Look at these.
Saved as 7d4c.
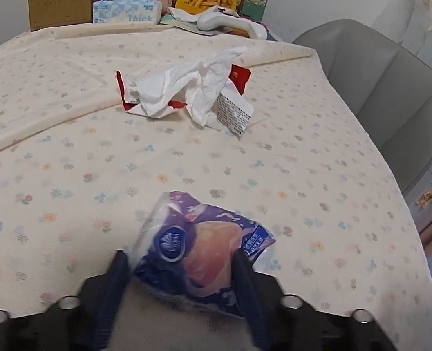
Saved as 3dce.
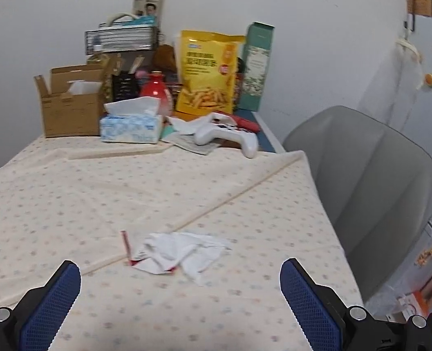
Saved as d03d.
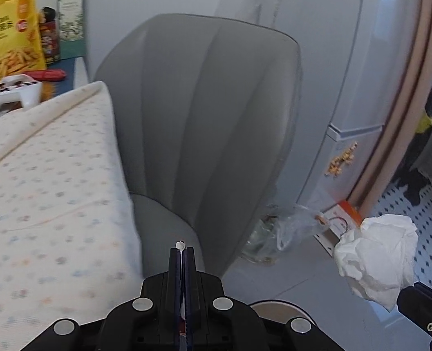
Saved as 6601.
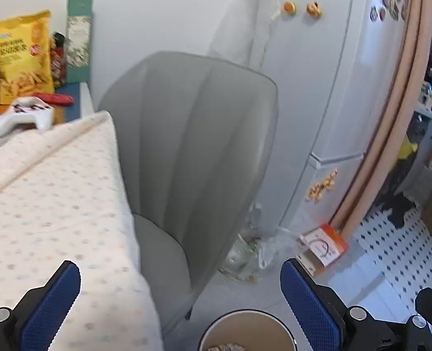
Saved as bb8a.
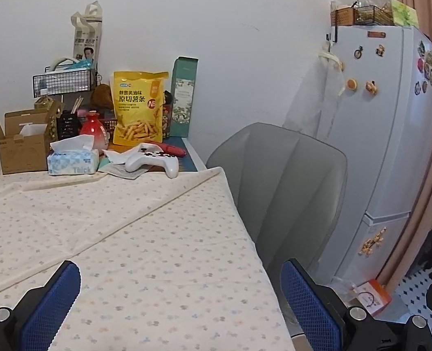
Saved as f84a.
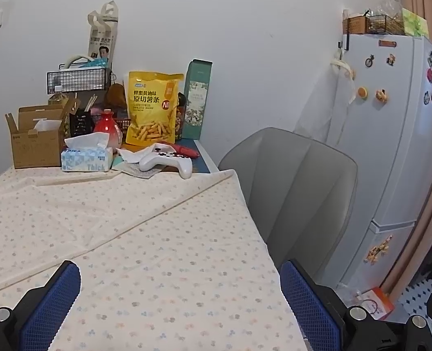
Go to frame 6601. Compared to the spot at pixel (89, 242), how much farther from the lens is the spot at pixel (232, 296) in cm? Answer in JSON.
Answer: {"estimate_cm": 75.0}
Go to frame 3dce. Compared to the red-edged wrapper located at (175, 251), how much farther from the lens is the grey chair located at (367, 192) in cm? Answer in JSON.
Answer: {"estimate_cm": 30.9}
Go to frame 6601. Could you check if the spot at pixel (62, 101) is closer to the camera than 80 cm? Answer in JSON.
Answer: {"estimate": true}
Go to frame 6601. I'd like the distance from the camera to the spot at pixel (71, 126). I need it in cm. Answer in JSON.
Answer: {"estimate_cm": 43.7}
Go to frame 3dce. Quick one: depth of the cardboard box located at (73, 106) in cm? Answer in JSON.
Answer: {"estimate_cm": 53.7}
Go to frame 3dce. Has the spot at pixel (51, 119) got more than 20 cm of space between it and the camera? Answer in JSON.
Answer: {"estimate": true}
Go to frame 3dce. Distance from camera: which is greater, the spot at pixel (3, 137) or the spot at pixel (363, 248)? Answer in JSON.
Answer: {"estimate": "spot at pixel (3, 137)"}
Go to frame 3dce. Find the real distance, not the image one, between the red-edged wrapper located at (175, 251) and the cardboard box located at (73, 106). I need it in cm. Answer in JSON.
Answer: {"estimate_cm": 47.5}
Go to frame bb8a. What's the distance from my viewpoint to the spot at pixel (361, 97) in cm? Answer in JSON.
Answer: {"estimate_cm": 100.1}
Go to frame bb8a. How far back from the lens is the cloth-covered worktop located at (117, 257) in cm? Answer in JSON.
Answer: {"estimate_cm": 38.0}
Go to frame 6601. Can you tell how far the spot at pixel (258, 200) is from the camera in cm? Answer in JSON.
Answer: {"estimate_cm": 126.6}
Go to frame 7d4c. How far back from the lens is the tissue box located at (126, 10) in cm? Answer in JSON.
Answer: {"estimate_cm": 41.2}
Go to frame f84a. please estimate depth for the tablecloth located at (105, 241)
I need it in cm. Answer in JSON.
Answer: {"estimate_cm": 40.1}
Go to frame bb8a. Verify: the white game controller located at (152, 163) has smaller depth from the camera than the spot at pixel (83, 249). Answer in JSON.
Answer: {"estimate": false}
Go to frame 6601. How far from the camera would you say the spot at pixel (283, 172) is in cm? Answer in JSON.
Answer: {"estimate_cm": 109.2}
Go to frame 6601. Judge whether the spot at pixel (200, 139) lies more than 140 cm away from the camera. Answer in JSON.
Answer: {"estimate": false}
